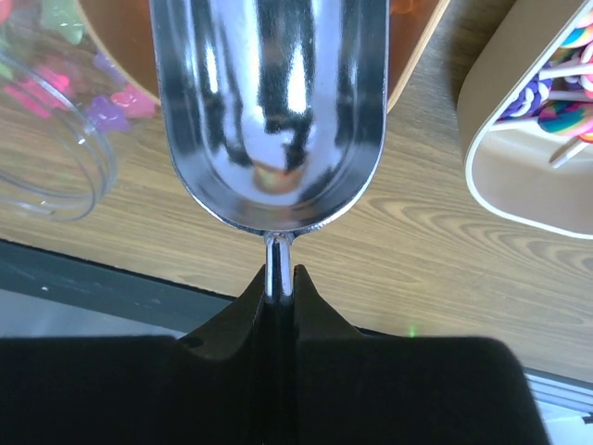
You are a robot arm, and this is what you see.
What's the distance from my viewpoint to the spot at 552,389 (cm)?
44.6
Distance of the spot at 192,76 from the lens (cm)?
9.3
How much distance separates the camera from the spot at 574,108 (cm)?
13.3
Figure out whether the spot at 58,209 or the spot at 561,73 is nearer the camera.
spot at 561,73
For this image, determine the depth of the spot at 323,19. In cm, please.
8.6
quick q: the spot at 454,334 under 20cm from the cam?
no
